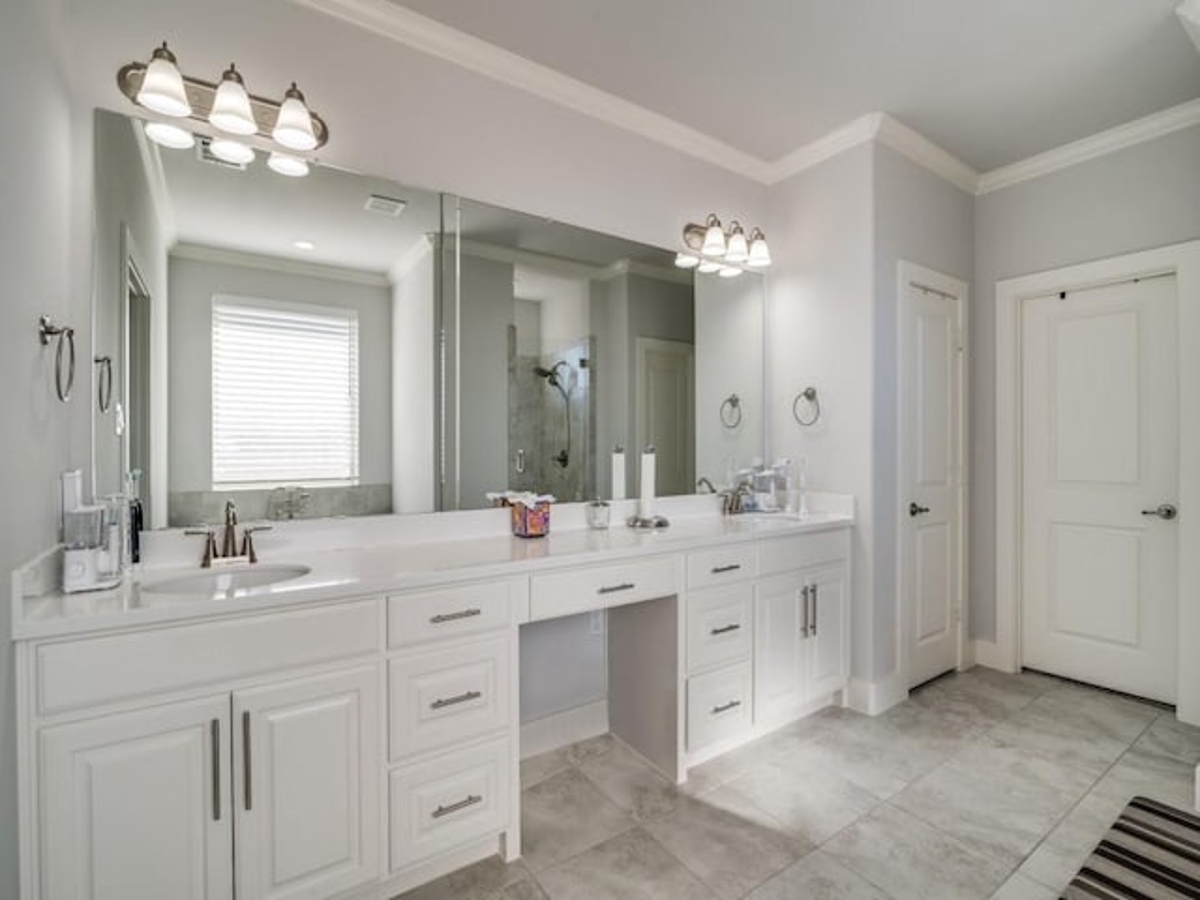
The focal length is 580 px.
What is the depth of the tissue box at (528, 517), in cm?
218.6
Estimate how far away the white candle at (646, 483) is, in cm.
256.4
